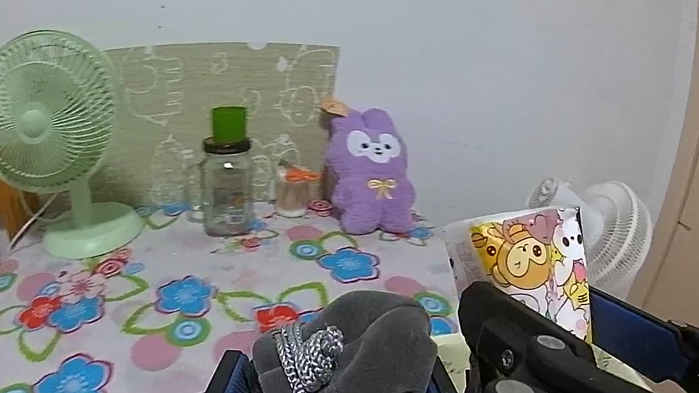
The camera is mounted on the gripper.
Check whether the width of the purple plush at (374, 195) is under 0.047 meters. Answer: Nope.
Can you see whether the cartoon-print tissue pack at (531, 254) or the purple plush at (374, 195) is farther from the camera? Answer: The purple plush is farther.
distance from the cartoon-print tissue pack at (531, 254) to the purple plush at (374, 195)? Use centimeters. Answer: About 51.0 centimeters, straight-line.
